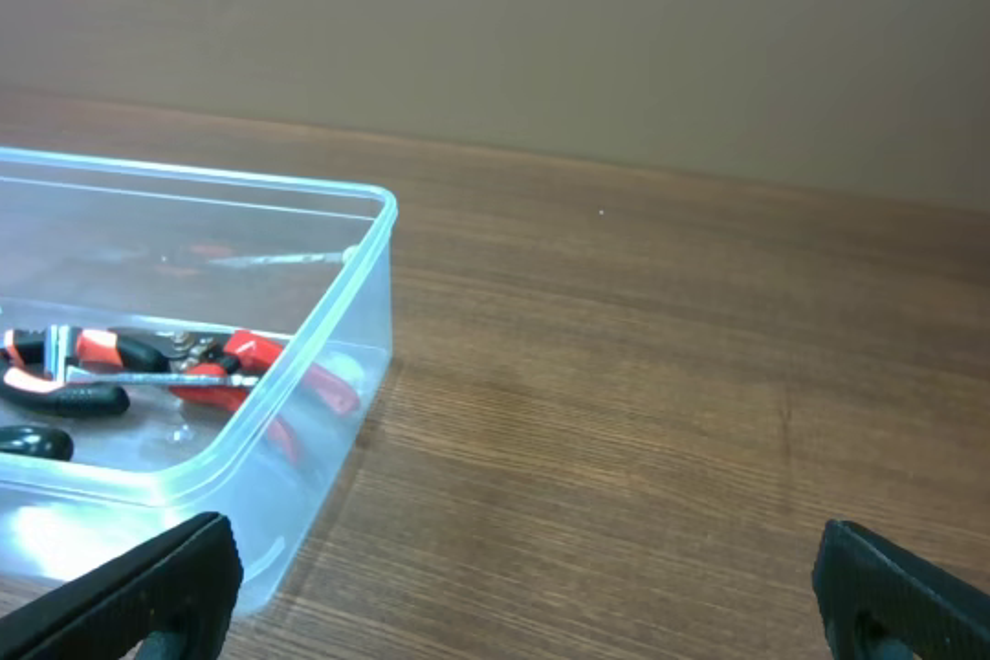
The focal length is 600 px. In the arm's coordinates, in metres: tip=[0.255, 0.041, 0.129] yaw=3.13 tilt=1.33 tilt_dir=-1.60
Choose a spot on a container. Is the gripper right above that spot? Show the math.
Container: at (98, 241)
Going straight down, the gripper lands: below the image
Error right in the image ≈ -0.242 m
Error up in the image ≈ 0.241 m
Image right, in the arm's axes = (cos(yaw), sin(yaw)) = (cos(3.13), sin(3.13)) = (-1.000, 0.012)
Image up, in the arm's axes = (-sin(yaw), cos(yaw)) = (-0.012, -1.000)
Move = error right · image right + error up · image up = -0.242 · (-1.000, 0.012) + 0.241 · (-0.012, -1.000) = (0.239, -0.244) m
Goal = tip + move = (0.255, 0.041) + (0.239, -0.244) = (0.494, -0.203) m
Length of the move = √(0.239² + (-0.244)²) = 0.342 m
Lined up (within 0.02 m)? 0.342 ≥ 0.02, so no
